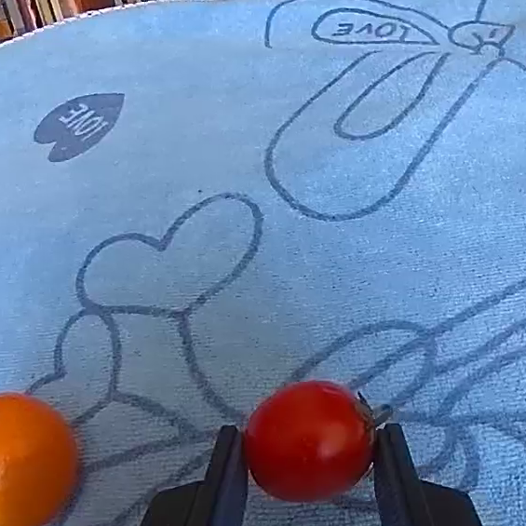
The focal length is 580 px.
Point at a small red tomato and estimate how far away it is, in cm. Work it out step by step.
Location: (307, 444)
Edges: (245, 441), (372, 441)
Size in the image = 372 - 245 = 127 px
True size: about 2.5 cm
Depth = focal length * true size / size in the image = 580 * 2.5 / 127 = 11.4 cm
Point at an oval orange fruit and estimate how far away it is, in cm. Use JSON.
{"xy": [13, 465], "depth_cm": 13.0}
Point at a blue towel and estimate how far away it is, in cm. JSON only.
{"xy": [442, 192], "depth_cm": 22.1}
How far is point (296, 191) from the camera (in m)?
0.231
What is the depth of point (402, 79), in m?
0.276
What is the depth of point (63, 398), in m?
0.178
